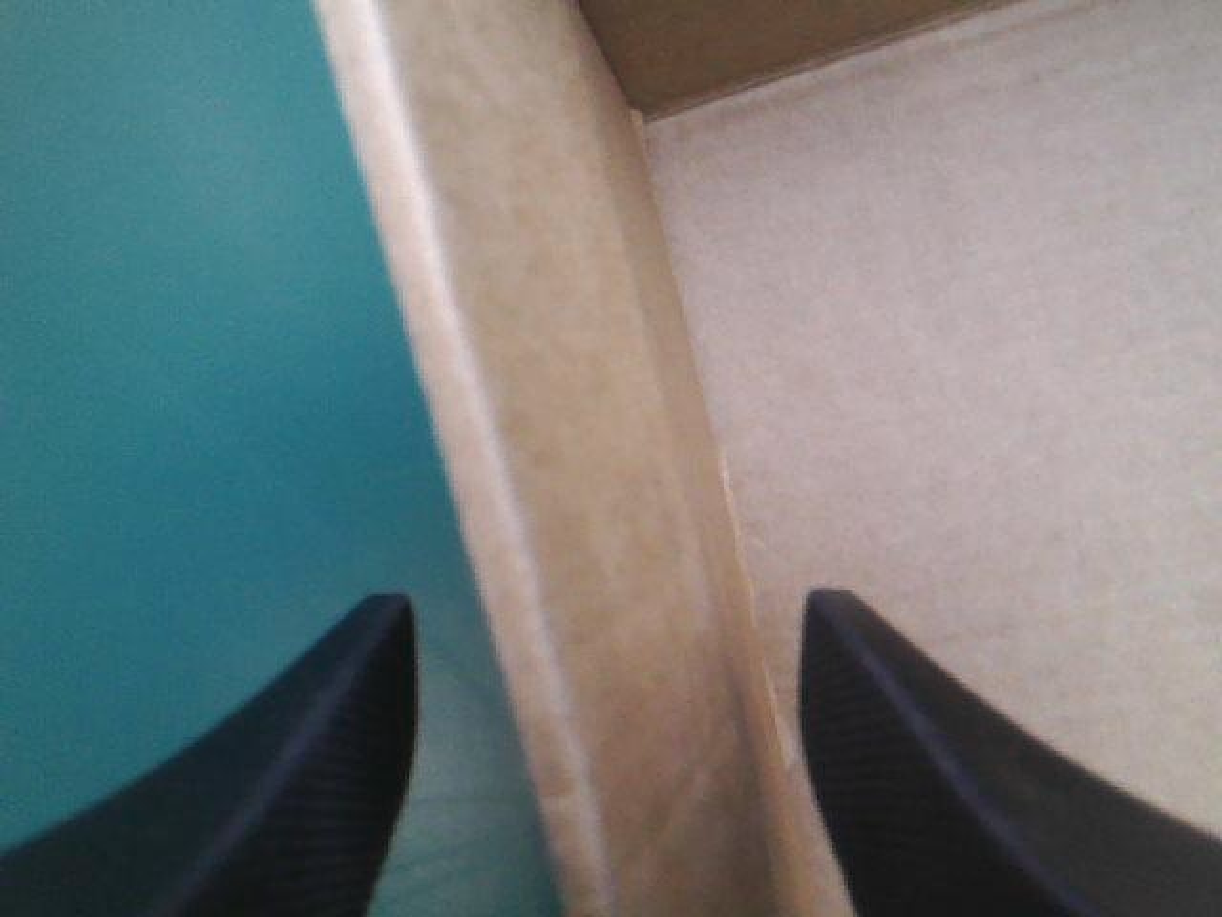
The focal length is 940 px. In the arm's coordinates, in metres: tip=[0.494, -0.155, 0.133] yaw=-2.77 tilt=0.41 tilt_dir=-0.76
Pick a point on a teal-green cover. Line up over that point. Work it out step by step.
Teal-green cover: at (222, 467)
Spot straight below the gripper: (660, 593)
Error right in the image ≈ -0.088 m
Error up in the image ≈ 0.024 m
Image right, in the arm's axes = (cos(yaw), sin(yaw)) = (cos(-2.77), sin(-2.77)) = (-0.932, -0.363)
Image up, in the arm's axes = (-sin(yaw), cos(yaw)) = (0.363, -0.932)
Move = error right * image right + error up * image up = -0.088 * (-0.932, -0.363) + 0.024 * (0.363, -0.932) = (0.091, 0.010) m
Goal = tip + move = (0.494, -0.155) + (0.091, 0.010) = (0.585, -0.145) m
Length of the move = sqrt(0.091^2 + 0.010^2) = 0.092 m
Lined up before moving (within 0.02 m)? 0.092 >= 0.02, so no
